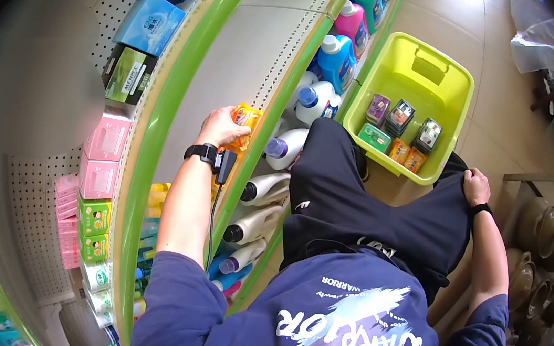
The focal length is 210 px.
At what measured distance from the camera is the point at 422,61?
613 mm

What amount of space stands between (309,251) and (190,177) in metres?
0.26

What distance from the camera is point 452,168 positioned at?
54.6 cm

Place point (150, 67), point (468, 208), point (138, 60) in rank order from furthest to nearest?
point (468, 208) → point (150, 67) → point (138, 60)

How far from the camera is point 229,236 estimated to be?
2.070 feet

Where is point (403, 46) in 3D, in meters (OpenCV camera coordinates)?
(0.488, -0.510, 0.609)

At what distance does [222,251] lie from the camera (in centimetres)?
91.7

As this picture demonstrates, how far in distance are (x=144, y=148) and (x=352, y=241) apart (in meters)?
0.38

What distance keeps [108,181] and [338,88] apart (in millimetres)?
751

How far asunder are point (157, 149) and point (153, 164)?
0.02 m

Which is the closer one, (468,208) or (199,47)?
(199,47)

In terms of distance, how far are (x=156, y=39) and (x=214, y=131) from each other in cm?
21.1

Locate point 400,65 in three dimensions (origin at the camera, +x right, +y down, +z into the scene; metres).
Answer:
(0.539, -0.489, 0.730)

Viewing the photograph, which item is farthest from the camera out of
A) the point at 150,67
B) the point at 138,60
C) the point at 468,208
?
the point at 468,208

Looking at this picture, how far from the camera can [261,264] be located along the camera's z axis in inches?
35.34

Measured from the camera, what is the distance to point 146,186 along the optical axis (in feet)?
0.86

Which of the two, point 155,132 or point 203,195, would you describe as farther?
point 203,195

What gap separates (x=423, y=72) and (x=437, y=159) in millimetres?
394

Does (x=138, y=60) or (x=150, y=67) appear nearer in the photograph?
(x=138, y=60)

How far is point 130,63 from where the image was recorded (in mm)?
209

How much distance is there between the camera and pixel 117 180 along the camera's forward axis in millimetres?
278

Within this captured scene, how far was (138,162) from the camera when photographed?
247 mm

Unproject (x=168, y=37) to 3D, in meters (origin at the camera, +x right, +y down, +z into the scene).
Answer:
(-0.156, -0.201, 0.231)
